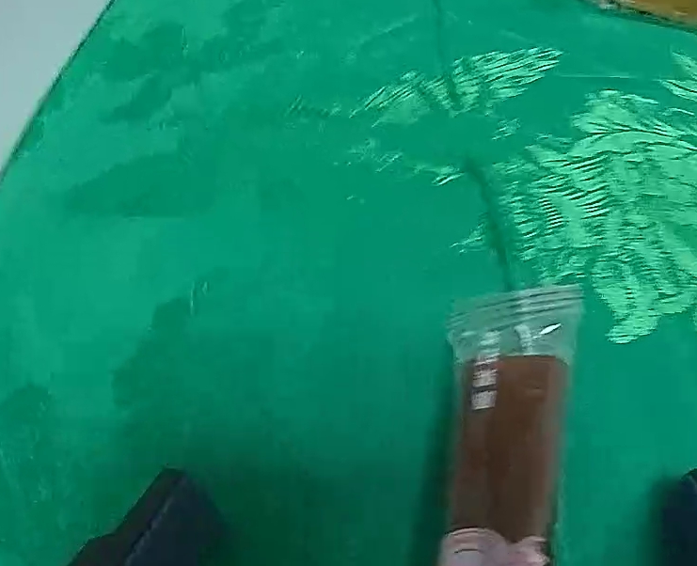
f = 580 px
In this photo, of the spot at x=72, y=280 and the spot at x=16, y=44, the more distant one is the spot at x=16, y=44.
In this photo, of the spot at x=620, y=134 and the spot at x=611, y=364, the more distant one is the spot at x=620, y=134.
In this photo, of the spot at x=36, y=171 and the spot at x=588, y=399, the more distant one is the spot at x=36, y=171.
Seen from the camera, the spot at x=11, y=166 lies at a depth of 20.6 centimeters.
